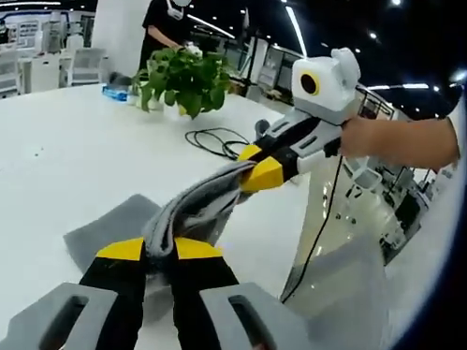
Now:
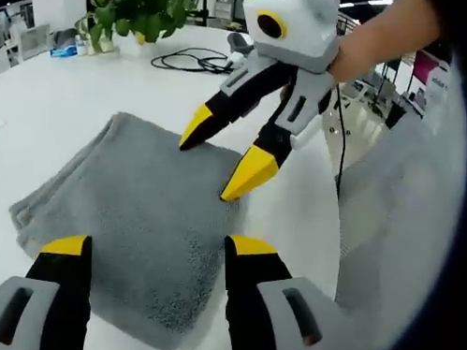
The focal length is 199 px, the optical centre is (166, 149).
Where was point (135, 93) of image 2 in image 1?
[165, 164]
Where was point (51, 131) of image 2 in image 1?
[97, 176]
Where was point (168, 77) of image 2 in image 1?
[195, 155]
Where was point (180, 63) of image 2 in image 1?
[207, 143]
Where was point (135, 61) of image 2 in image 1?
[173, 128]
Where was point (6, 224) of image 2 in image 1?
[52, 233]
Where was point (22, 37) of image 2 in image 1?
[77, 53]
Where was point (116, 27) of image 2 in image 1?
[165, 96]
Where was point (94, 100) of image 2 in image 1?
[133, 161]
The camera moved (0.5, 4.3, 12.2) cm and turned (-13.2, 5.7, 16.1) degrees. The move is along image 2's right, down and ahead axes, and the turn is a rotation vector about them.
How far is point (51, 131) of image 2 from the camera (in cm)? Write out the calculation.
In image 1: (97, 176)
Lens distortion: too large to triangulate
Depth ≈ 29.3 cm
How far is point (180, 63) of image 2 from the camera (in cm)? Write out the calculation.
In image 1: (207, 143)
Lens distortion: too large to triangulate
Depth ≈ 55.3 cm
